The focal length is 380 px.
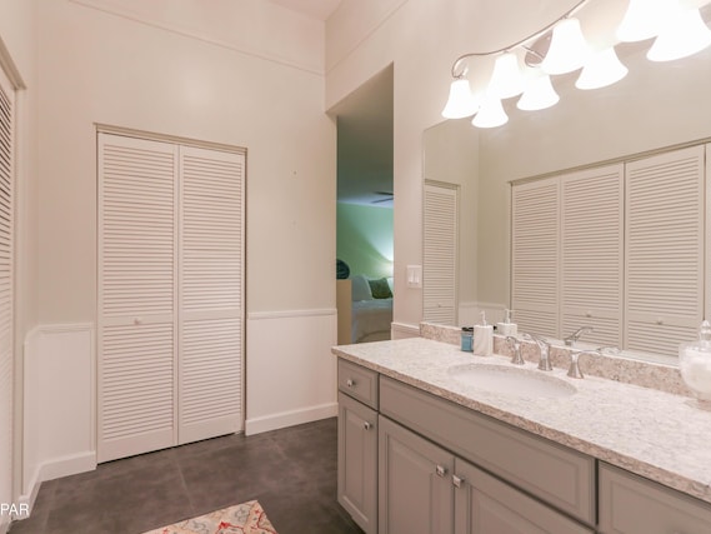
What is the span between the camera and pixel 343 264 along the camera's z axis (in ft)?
21.3

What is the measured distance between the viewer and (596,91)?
1.45 metres

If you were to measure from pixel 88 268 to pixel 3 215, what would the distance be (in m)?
0.69

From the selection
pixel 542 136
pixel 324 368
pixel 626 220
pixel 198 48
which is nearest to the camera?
pixel 626 220

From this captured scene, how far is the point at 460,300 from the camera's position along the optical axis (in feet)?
6.59

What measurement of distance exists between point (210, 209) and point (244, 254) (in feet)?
1.37

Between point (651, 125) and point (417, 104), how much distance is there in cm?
123

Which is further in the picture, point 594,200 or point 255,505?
point 255,505

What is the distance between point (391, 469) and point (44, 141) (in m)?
2.62

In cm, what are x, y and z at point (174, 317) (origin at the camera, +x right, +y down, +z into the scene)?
(-129, 35, 260)

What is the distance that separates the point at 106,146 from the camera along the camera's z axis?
2370 mm

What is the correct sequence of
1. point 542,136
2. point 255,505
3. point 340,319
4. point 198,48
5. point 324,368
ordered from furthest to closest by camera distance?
point 340,319
point 324,368
point 198,48
point 255,505
point 542,136

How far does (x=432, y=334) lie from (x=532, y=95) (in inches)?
49.0

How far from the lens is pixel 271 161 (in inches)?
117

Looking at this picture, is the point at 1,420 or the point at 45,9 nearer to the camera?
the point at 1,420

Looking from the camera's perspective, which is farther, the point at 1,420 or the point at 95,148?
the point at 95,148

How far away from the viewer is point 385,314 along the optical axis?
515 centimetres

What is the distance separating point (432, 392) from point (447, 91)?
158 cm

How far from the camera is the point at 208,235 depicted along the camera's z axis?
2.73 m

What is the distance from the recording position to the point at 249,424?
112 inches

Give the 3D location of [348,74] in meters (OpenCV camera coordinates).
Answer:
(-0.06, -1.50, 2.92)

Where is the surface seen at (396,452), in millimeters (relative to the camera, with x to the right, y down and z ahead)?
(159, 728, 1487)

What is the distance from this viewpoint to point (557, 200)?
1.58 metres
